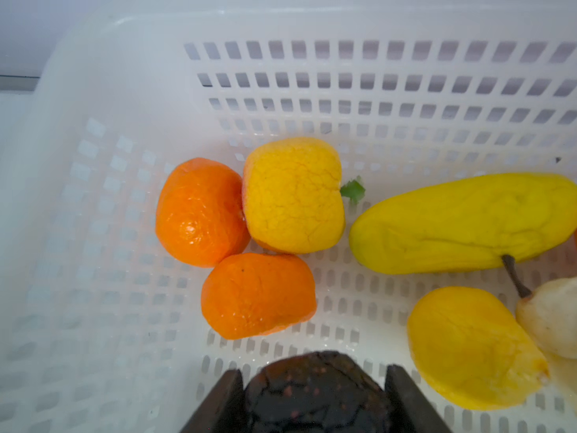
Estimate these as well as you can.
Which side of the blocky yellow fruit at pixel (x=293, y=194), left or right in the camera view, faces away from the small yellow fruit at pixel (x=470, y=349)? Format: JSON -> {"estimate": "left"}
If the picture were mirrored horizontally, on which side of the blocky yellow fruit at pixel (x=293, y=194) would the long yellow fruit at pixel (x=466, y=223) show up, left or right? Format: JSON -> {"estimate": "left"}
